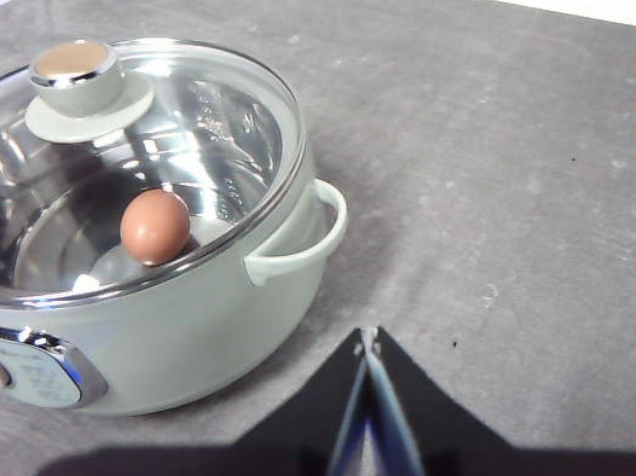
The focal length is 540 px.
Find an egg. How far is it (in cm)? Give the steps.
Position in the image: (155, 226)
Edges: (129, 254), (182, 200)
Span in the image = sqrt((182 - 129)^2 + (254 - 200)^2) = 76 px
True span: about 5.0 cm
Depth = focal length * true span / span in the image = 540 * 5.0 / 76 = 35.5 cm
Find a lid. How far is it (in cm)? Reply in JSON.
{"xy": [131, 143], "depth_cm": 42.1}
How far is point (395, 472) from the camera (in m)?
0.092
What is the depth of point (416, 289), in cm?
42.1
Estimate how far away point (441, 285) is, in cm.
42.2
